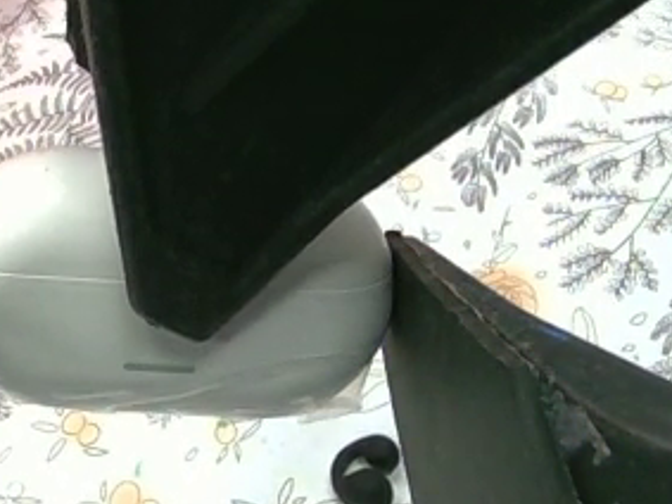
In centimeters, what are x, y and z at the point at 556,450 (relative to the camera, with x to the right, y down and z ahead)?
(1.9, 1.7, 9.0)

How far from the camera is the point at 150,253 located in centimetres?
11.2

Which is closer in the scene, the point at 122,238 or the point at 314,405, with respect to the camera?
the point at 122,238

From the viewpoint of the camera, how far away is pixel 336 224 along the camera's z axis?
0.132m

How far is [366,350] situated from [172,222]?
3.9 centimetres

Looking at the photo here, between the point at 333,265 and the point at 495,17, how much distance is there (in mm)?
44

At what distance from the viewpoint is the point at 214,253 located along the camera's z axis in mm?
115

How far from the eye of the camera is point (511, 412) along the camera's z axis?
0.101 meters

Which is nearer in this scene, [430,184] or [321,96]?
[321,96]

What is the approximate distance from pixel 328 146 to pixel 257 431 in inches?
9.99

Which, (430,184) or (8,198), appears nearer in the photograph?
(8,198)

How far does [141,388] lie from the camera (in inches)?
5.17

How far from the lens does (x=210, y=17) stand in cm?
9.5

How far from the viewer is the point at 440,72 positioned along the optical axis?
102 millimetres

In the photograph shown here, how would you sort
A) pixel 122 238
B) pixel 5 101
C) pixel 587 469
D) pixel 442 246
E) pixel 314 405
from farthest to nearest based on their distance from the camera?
pixel 5 101 > pixel 442 246 > pixel 314 405 > pixel 122 238 > pixel 587 469

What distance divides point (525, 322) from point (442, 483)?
0.026 metres

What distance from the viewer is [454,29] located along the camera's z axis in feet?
0.326

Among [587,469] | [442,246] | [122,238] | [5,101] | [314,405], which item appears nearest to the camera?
[587,469]

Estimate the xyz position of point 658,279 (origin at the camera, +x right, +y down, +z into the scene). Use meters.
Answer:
(0.119, 0.009, 0.375)

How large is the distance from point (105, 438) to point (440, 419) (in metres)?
0.248

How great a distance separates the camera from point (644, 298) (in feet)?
1.220

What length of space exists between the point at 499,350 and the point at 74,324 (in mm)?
56

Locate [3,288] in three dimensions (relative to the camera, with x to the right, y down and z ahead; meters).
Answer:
(-0.045, 0.005, 0.122)
